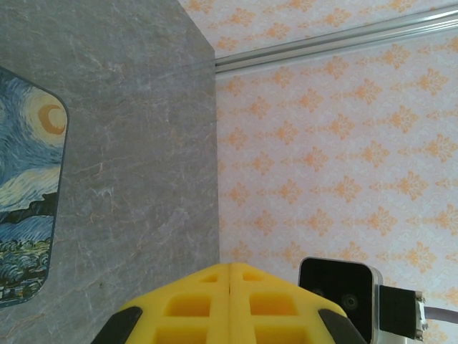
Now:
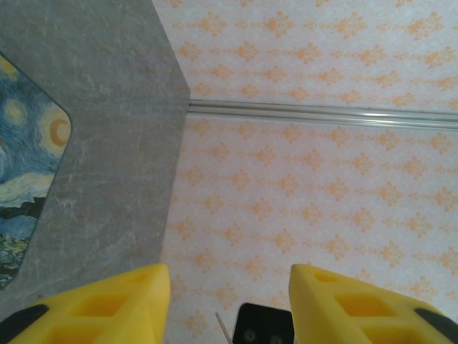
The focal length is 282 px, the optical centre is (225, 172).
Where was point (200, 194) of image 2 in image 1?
[246, 157]
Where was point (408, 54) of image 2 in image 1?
out of view
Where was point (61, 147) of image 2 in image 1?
[61, 136]
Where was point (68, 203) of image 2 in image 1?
[105, 191]
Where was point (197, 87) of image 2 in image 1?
[219, 43]
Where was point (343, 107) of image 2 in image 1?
[396, 18]
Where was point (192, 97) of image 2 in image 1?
[216, 55]
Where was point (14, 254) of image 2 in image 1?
[37, 257]
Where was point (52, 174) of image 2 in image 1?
[58, 166]
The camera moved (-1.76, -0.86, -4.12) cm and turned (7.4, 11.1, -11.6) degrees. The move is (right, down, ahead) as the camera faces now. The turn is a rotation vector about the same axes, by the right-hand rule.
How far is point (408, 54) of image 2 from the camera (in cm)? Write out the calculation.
In image 1: out of view, so can't triangulate
Depth by eye ≈ 53.5 cm
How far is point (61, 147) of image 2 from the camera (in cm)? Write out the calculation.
In image 1: (61, 136)
Lens distortion: small
Without the rotation = (61, 136) rotated by (-7.4, -11.1, 11.6) degrees = (-9, 128)
Shift in x = -9 − 61 = -70 px
Pixels from centre = -9 − 225 = -234 px
Depth = (focal length × move right − pixels from centre × move ahead) / shift = (282 × (-1.76) − (-234) × (-4.12)) / (-70) = (-496.32 − 964.08) / (-70) = -1460.4 / (-70) = 20.9 cm
